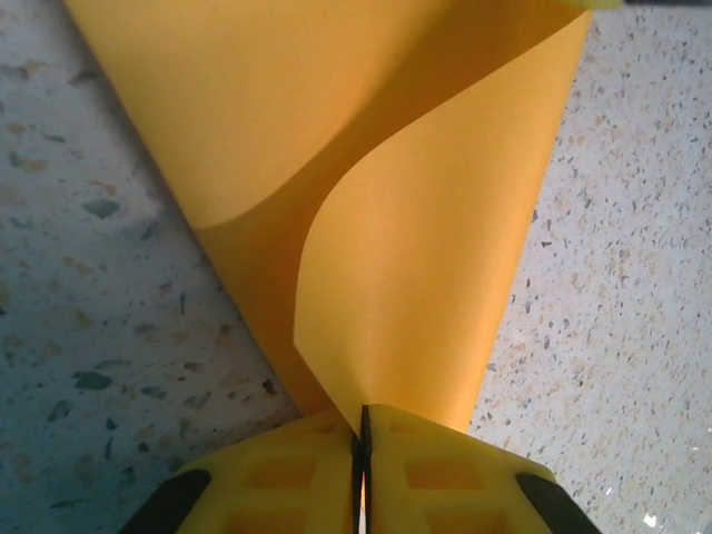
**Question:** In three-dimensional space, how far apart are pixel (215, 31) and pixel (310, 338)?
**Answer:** 53 mm

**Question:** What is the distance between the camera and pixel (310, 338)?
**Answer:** 81 mm

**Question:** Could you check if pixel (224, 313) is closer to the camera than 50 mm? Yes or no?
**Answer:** No

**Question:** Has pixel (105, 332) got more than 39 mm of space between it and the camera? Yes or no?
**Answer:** Yes

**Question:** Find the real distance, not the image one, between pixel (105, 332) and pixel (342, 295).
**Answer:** 40 mm

